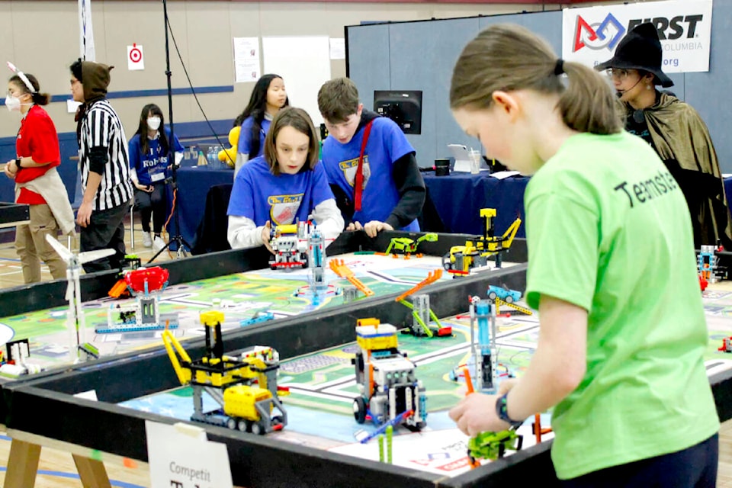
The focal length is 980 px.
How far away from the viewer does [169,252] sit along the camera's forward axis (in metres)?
7.28

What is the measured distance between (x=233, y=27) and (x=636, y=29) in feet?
26.5

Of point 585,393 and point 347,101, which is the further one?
point 347,101

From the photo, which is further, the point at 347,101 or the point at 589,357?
the point at 347,101

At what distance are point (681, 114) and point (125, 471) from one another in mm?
2188

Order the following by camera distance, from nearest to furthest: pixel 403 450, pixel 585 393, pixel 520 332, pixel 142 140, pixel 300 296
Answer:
pixel 585 393, pixel 403 450, pixel 520 332, pixel 300 296, pixel 142 140

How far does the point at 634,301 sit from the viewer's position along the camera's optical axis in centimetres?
120

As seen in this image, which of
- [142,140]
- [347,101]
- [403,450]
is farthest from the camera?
[142,140]

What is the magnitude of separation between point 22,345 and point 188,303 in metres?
0.74

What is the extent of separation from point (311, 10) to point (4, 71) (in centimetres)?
390

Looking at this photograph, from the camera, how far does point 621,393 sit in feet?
3.89

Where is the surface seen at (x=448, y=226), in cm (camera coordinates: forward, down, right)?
(605, -11, 51)

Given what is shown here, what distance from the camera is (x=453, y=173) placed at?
20.6ft

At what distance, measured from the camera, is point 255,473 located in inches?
56.7

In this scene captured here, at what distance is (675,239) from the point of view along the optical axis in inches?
48.4

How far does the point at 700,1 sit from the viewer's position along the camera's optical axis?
20.4 feet

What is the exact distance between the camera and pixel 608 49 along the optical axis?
6.64 meters

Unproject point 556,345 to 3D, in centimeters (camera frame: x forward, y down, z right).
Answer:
(113, 12, 22)

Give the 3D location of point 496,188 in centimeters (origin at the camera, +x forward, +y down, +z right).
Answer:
(578, -33, 77)

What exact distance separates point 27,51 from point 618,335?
886cm

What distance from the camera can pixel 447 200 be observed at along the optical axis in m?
6.06

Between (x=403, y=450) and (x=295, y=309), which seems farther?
(x=295, y=309)

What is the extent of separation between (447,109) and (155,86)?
11.7 feet
